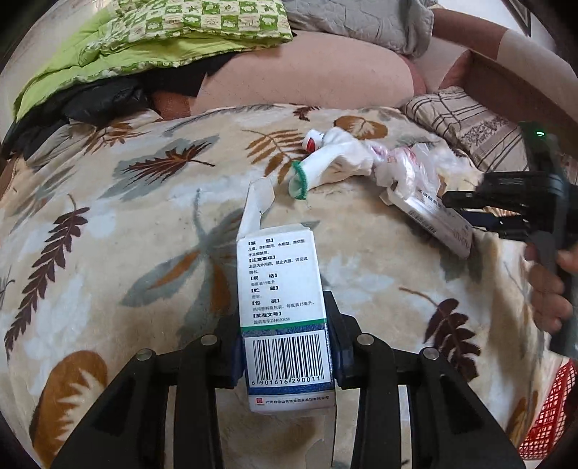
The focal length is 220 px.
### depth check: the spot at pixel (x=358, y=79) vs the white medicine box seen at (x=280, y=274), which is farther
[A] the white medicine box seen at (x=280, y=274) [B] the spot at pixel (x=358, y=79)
B

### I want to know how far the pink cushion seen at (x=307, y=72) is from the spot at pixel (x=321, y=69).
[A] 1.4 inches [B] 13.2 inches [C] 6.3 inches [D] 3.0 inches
A

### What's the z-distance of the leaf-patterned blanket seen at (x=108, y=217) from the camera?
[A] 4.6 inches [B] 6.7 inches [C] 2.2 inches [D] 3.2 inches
B

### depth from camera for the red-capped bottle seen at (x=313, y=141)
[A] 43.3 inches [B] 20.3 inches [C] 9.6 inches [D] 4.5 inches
C

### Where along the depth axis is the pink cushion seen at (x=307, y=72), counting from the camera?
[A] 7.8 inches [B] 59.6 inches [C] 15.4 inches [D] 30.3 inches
C

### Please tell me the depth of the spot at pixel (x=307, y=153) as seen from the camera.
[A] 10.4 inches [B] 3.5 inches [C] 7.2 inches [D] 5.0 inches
A

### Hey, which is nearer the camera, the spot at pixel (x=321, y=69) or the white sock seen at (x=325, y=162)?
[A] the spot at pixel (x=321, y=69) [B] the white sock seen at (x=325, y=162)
B

